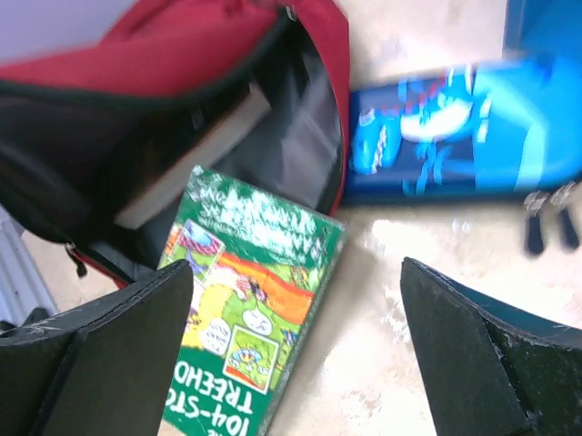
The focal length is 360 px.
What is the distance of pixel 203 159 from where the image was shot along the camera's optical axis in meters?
0.35

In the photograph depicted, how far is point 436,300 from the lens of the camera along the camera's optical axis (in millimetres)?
110

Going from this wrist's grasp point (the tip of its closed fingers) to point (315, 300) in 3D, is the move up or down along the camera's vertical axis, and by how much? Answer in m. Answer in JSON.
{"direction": "down", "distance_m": 0.037}

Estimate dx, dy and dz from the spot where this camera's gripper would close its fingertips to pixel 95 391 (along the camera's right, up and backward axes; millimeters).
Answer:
(-43, -19, 71)

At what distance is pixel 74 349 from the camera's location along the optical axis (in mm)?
71

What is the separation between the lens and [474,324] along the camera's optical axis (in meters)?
0.09

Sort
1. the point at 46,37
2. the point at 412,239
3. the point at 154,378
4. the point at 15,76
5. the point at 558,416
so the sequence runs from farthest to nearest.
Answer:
1. the point at 46,37
2. the point at 412,239
3. the point at 15,76
4. the point at 154,378
5. the point at 558,416

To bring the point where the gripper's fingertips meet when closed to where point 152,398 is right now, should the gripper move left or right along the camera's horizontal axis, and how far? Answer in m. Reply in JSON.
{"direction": "left", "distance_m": 0.043}

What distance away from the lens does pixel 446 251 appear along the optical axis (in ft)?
0.87

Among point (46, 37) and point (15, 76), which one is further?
point (46, 37)

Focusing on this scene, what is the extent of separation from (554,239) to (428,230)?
8.1 centimetres

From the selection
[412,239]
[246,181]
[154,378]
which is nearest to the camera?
[154,378]

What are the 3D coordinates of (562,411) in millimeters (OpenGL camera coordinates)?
(45, -32, -60)

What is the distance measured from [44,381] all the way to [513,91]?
0.28m

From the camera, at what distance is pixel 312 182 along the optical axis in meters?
0.27

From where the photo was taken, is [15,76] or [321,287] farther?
[321,287]

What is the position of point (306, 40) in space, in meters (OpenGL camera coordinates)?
(0.007, 0.155, -0.299)

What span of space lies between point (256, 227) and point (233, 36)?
138 millimetres

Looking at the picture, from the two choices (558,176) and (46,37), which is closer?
(558,176)

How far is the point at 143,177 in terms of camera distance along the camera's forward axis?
1.197ft

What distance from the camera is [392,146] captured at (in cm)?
26.1

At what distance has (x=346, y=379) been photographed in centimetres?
27.0

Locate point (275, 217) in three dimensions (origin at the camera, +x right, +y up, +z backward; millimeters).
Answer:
(-16, 5, -262)

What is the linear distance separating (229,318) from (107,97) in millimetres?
170

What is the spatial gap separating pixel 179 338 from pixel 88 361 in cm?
5.8

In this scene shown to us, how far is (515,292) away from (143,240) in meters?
0.34

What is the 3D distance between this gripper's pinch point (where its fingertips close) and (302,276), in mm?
105
